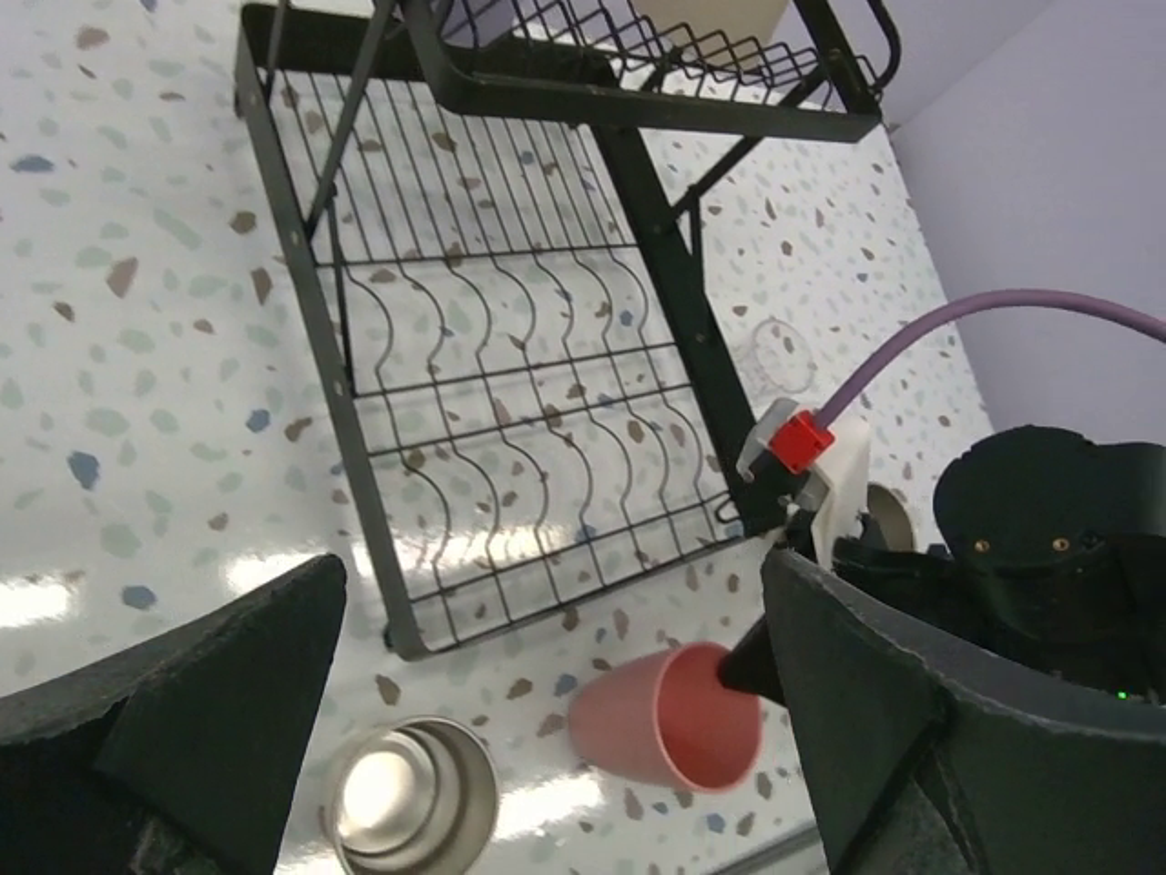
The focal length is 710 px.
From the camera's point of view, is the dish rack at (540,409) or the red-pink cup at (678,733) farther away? I think the dish rack.
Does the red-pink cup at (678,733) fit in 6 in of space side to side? Yes
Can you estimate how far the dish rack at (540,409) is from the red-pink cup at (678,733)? Somewhere around 23.7 cm.
